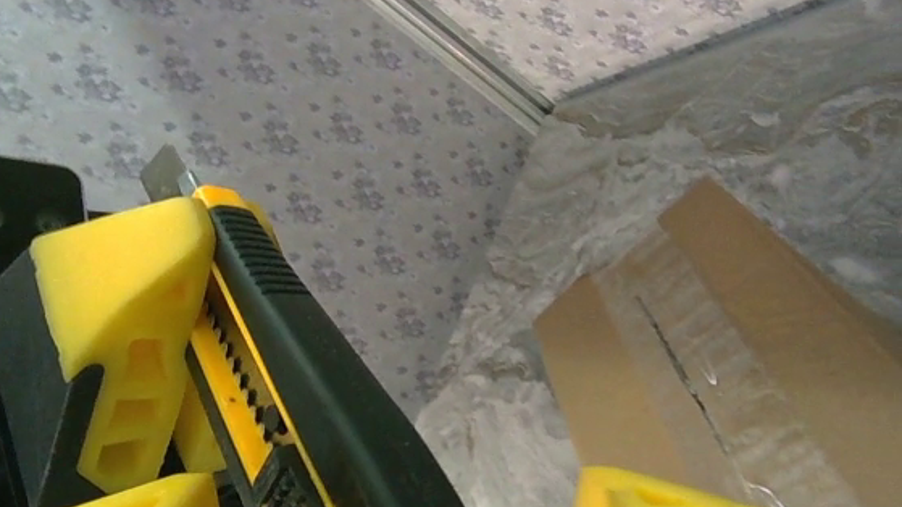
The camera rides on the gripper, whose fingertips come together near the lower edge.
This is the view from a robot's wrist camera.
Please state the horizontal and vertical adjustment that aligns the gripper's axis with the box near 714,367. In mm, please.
It's 138 mm right and 83 mm down in the gripper's frame.
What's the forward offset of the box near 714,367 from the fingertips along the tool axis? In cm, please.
15.5 cm.
